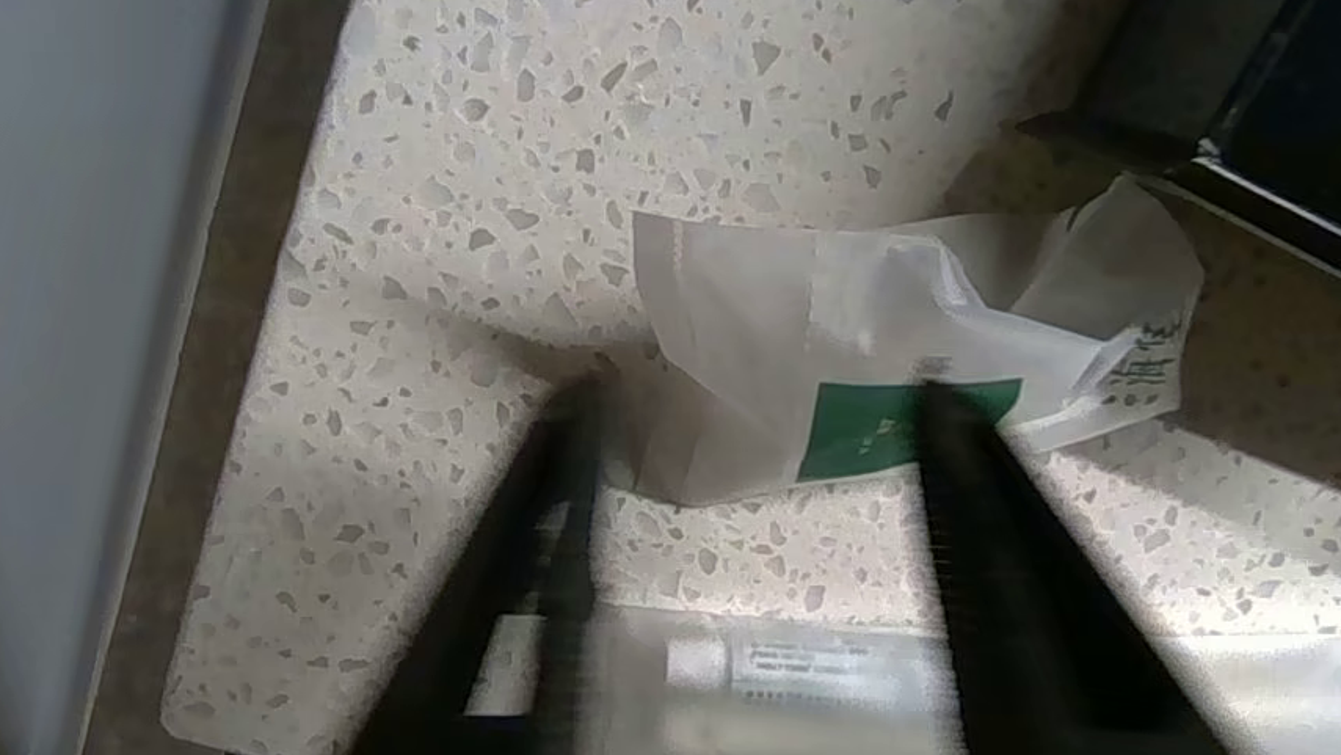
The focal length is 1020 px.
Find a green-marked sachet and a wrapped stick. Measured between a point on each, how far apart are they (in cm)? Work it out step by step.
Green-marked sachet: at (897, 339), depth ~ 12.7 cm
Wrapped stick: at (772, 685), depth ~ 18.1 cm
Difference in the image plane ~ 5.6 cm
Depth difference = 18.1 - 12.7 = 5.4 cm
Total distance = sqrt(difference in the image plane**2 + depth difference**2) = sqrt(5.6**2 + 5.4**2) = 7.8 cm
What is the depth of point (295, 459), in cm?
17.0
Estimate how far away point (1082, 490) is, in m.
0.18
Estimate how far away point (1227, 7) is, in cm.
12.3
